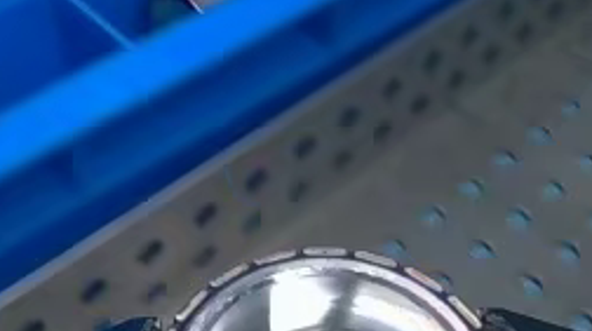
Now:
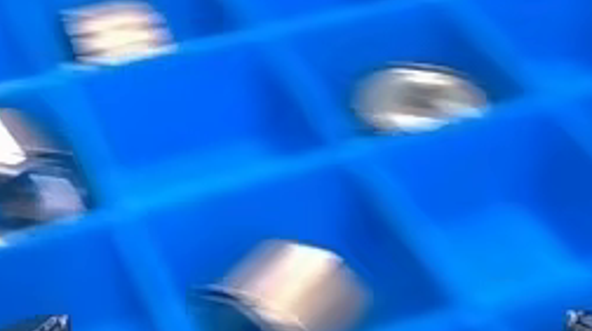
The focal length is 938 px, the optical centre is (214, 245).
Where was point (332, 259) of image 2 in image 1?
out of view
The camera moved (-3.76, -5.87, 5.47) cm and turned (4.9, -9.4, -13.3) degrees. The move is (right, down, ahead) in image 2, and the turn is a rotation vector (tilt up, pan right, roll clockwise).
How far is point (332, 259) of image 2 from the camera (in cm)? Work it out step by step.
In image 1: out of view, so can't triangulate
Depth ≈ 18.2 cm
